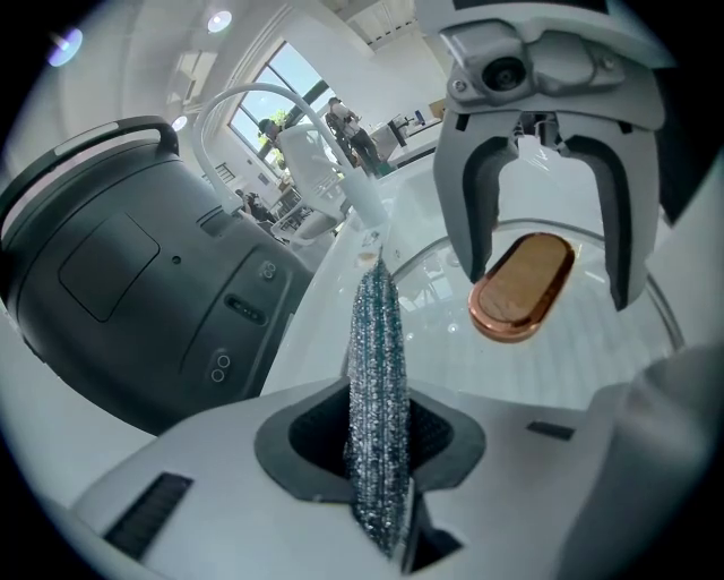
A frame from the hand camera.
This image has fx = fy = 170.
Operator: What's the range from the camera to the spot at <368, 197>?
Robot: The camera is 31.1 cm from the spot at <368, 197>.
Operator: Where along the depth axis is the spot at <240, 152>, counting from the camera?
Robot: Estimated at 409.9 cm.
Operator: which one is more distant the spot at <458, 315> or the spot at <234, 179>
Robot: Probably the spot at <234, 179>.
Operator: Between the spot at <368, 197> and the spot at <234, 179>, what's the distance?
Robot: approx 747.3 cm
